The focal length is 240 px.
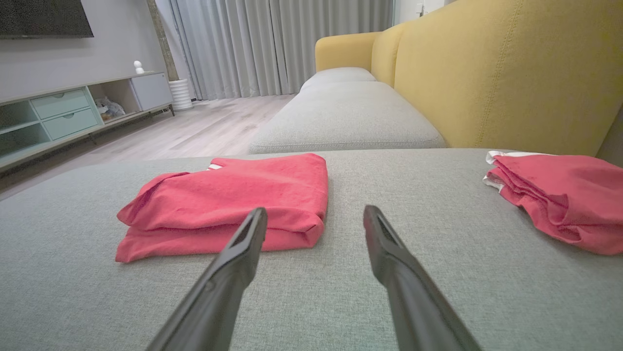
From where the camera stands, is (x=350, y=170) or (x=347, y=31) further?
(x=347, y=31)

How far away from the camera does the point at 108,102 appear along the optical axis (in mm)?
2195

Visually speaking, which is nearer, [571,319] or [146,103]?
[571,319]

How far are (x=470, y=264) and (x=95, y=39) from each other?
3.31m

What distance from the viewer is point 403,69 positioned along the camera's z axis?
1.21m

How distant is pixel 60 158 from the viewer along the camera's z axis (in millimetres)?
1831

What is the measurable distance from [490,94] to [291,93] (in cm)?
337.0

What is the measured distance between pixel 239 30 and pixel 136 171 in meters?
3.60

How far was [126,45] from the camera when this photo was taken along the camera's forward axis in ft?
8.19

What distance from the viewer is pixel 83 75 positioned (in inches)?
81.23

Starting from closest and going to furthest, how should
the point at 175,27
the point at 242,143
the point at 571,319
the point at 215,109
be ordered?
the point at 571,319, the point at 242,143, the point at 215,109, the point at 175,27

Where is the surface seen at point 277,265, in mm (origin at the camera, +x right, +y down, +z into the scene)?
(-32, 64, 217)

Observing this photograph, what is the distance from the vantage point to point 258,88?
11.711ft

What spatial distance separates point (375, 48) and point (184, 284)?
2.52 meters

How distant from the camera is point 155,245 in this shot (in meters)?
0.23

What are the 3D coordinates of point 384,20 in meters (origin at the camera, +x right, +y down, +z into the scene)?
(0.913, -2.192, 2.958)

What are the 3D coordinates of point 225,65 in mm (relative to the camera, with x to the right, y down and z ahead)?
(-1267, -1889, 3459)

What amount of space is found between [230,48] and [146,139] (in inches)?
80.53

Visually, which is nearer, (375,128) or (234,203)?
(234,203)

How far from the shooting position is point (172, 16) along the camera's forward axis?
3203 mm

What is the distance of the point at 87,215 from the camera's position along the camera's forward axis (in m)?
0.31

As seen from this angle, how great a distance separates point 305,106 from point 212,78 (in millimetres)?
3376

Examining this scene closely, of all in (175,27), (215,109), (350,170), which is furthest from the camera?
(175,27)
